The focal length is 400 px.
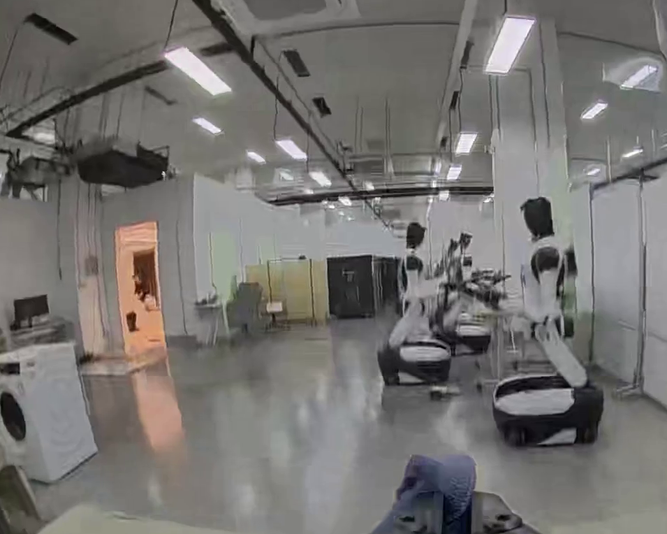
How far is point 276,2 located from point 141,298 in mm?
6358

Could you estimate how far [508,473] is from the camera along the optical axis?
1793 mm

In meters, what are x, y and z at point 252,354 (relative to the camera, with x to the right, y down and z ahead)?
(-1.253, 1.256, 5.875)

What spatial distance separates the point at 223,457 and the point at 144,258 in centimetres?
596.6

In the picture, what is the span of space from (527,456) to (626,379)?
5.062 feet

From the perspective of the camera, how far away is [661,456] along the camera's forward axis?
1502 mm

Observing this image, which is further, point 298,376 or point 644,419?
point 298,376

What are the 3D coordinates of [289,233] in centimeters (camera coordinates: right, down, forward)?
(-91.3, -67.9, 820.6)

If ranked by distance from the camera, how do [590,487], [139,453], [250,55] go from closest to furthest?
[590,487] < [139,453] < [250,55]

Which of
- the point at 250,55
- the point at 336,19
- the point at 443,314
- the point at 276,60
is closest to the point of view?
the point at 336,19

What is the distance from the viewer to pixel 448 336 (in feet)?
14.05

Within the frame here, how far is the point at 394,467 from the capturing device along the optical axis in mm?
2136

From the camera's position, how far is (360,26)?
590.5cm

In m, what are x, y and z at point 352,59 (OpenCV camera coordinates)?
(0.116, -3.869, 6.949)

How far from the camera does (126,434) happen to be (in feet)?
10.10

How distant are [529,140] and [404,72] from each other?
3.17m

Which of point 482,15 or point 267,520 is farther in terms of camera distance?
point 482,15

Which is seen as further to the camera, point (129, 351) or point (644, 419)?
point (129, 351)

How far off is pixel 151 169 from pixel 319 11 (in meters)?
5.05

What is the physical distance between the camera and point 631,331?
2.59 m

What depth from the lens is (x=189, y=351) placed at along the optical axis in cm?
652.7

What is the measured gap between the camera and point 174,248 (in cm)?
714.2

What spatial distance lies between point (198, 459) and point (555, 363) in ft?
8.26
